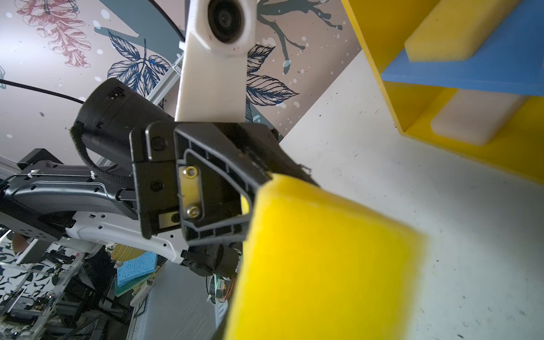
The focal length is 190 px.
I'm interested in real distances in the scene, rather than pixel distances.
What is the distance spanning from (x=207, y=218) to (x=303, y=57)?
2.202ft

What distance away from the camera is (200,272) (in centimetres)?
39.7

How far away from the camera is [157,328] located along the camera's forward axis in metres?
0.576

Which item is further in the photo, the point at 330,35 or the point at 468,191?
the point at 330,35

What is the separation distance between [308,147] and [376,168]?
0.210m

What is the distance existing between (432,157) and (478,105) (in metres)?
0.086

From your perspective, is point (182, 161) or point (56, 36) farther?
point (56, 36)

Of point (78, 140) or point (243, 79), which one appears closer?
point (243, 79)

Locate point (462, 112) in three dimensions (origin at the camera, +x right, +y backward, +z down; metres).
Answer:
(0.285, -0.285, -0.076)

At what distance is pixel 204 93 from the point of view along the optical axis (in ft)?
0.403

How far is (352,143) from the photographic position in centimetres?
44.9

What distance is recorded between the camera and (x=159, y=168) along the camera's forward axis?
0.370 feet

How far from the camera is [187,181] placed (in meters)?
0.104

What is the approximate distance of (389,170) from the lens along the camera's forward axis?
0.356m

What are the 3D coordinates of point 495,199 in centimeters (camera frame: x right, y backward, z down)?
(28.5, -24.3, 3.9)

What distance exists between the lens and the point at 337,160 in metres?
0.454

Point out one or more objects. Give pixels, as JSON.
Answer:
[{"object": "sponge", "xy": [323, 250]}]

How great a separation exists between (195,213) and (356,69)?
0.650 m
